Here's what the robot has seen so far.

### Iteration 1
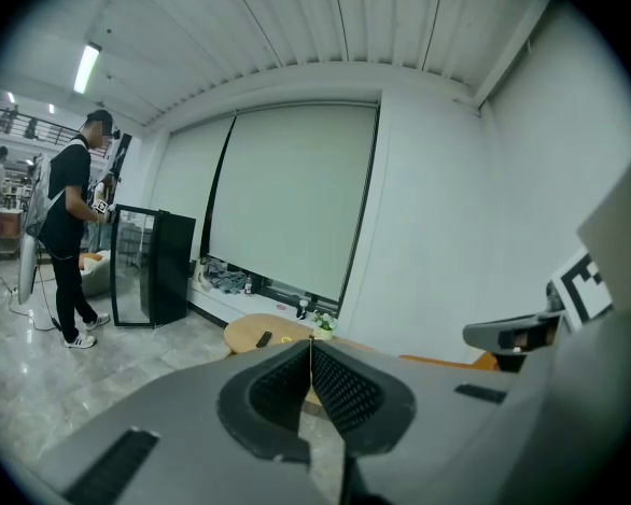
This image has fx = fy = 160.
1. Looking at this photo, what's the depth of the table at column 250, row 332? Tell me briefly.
That's 86 cm.
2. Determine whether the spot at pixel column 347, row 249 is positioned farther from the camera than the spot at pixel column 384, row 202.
yes
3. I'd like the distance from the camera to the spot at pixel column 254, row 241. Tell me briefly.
158 cm or so.
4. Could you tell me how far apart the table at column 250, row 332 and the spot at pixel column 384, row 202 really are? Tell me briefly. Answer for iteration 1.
roughly 126 cm
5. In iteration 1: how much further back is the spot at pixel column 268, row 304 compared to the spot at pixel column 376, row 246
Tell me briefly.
It's 36 cm farther away.

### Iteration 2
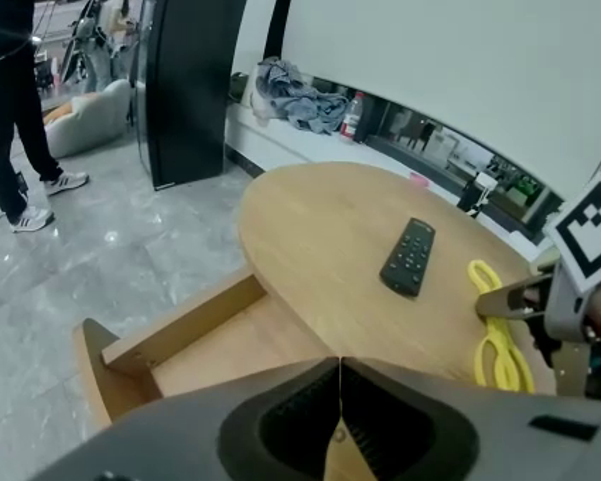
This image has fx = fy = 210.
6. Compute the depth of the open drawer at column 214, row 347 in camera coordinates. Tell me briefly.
Close to 24 cm.
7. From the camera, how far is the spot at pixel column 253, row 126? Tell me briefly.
Depth: 113 cm.
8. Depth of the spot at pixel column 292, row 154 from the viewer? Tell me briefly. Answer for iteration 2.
101 cm from the camera.
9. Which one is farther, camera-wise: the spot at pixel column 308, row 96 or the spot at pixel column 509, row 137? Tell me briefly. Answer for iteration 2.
Farther: the spot at pixel column 308, row 96
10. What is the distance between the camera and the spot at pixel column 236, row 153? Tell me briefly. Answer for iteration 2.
Maybe 137 cm.
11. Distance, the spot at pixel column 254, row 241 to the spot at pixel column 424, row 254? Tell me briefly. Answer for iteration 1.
Looks like 151 cm.
